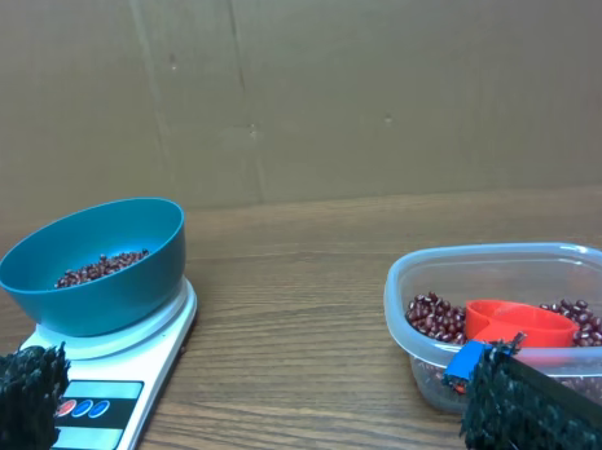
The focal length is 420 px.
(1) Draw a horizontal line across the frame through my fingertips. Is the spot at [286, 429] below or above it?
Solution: below
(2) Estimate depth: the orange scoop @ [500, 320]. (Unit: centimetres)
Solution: 26.9
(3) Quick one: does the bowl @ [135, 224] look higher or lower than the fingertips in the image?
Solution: higher
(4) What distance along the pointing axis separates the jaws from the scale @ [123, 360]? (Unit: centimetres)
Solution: 19.4
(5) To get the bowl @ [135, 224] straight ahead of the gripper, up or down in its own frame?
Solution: down
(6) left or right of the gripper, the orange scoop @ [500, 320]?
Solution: right
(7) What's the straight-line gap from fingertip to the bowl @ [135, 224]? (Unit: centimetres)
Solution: 39.2
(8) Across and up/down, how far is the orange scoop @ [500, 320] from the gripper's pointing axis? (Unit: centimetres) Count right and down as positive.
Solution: 14.7, 10.2
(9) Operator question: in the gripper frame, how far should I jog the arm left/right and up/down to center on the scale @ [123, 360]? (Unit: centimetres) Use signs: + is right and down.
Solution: -12.4, 18.3
